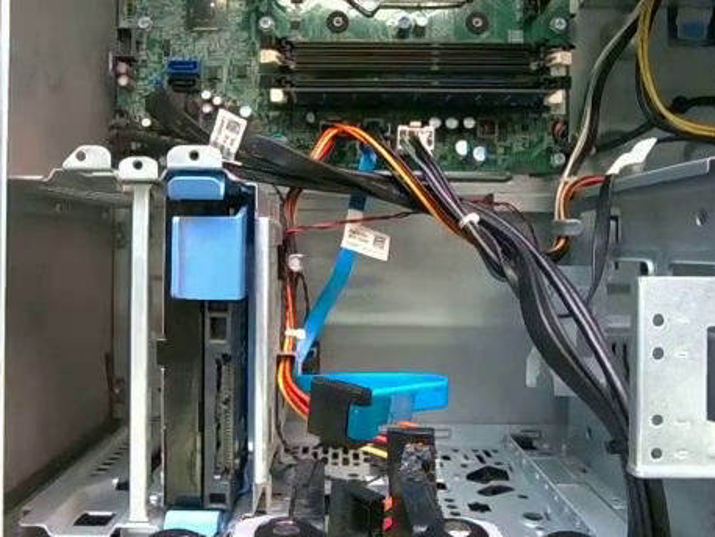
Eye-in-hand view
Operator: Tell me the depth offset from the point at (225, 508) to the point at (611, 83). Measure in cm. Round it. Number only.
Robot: 14
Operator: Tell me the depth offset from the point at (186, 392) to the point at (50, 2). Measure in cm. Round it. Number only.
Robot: 5
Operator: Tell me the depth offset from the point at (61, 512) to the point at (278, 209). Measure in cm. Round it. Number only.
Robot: 5
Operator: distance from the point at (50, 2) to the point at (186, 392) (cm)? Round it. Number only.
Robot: 18
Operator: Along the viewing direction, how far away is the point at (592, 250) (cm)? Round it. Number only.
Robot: 27
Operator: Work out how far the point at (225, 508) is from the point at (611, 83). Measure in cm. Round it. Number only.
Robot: 29
